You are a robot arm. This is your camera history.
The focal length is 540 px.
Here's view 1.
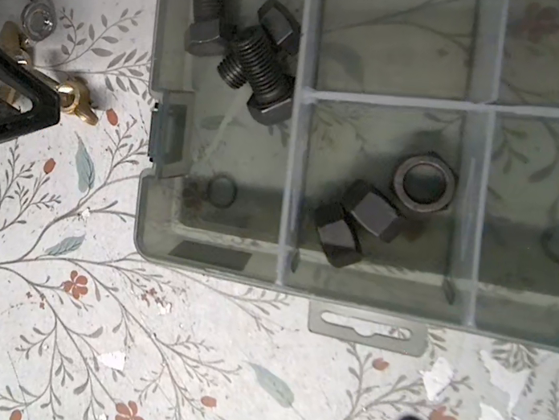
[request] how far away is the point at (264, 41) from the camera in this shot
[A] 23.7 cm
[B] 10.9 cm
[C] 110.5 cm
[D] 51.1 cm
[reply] [A]
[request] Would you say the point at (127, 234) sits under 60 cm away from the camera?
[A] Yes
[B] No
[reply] [A]
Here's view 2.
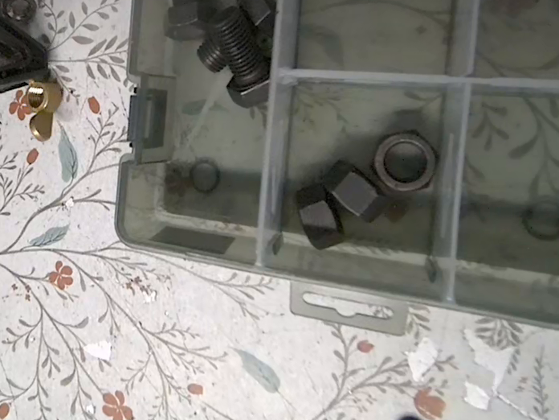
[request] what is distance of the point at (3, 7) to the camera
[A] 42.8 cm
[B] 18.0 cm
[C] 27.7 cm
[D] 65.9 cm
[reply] [C]
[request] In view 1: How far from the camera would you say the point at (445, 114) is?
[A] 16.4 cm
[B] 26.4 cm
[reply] [B]
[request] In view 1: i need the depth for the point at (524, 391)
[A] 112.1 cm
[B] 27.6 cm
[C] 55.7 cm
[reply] [B]
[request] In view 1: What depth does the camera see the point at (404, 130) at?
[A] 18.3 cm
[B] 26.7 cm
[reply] [B]
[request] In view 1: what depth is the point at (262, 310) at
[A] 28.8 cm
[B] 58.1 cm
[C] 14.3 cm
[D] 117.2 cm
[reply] [A]
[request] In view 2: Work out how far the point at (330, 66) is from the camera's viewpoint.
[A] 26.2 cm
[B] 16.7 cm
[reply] [A]
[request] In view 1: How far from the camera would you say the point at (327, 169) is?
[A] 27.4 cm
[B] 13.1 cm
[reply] [A]
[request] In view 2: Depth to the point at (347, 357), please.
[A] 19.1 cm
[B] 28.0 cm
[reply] [B]
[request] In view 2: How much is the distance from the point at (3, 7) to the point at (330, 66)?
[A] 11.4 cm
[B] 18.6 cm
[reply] [B]
